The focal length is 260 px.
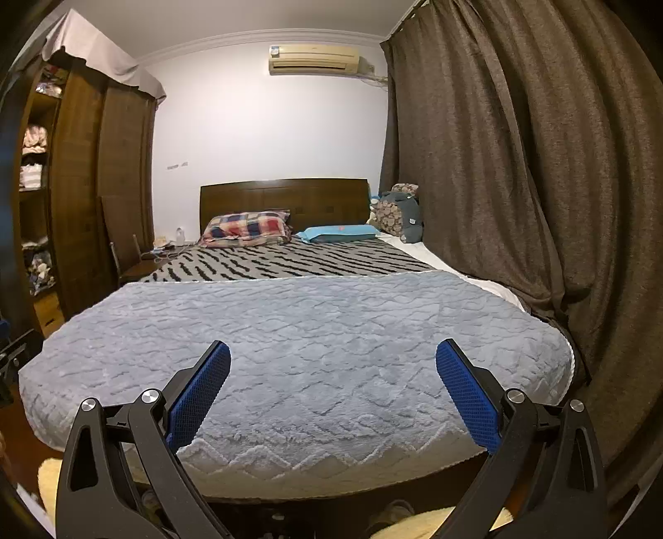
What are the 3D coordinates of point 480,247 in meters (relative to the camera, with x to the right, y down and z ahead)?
(0.696, -0.115, 1.038)

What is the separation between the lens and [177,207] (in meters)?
1.999

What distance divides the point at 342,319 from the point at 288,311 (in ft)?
0.514

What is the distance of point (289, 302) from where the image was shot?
759 millimetres

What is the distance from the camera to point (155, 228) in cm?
201.0

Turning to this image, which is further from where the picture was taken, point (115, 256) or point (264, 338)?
point (115, 256)

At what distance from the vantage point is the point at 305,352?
498 mm

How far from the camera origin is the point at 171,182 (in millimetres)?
1931

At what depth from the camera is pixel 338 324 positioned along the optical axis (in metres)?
0.621

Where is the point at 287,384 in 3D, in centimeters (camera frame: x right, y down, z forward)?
(-7.3, 18.9, 39.7)

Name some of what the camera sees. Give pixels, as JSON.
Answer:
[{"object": "yellow rug", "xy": [435, 525]}]

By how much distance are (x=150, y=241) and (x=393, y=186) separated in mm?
2289

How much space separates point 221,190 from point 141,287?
140.2 centimetres

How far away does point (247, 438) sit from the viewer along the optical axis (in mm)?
303

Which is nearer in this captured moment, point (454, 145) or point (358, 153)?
point (454, 145)

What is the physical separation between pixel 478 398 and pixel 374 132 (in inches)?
96.53

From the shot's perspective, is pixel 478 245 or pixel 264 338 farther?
pixel 478 245

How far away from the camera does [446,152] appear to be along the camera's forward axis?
1206 mm
